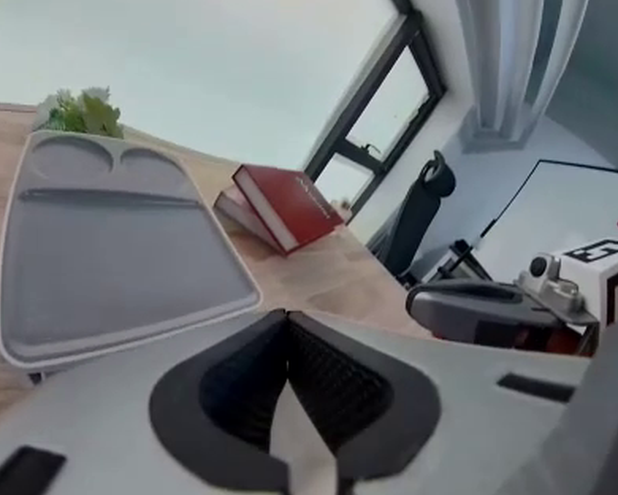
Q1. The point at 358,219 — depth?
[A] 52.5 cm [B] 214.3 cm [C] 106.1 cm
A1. B

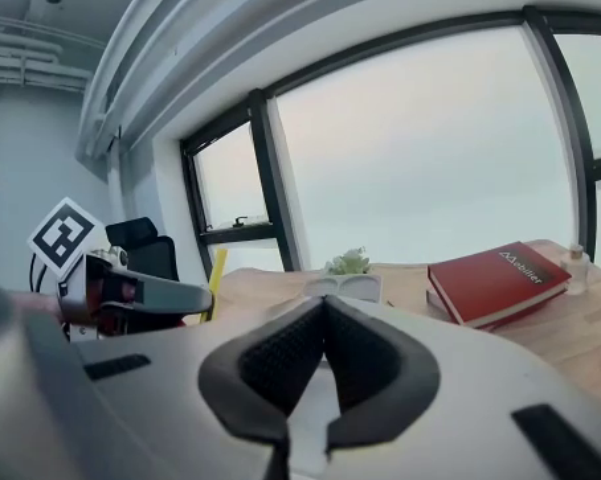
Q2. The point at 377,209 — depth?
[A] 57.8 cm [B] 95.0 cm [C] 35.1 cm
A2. B

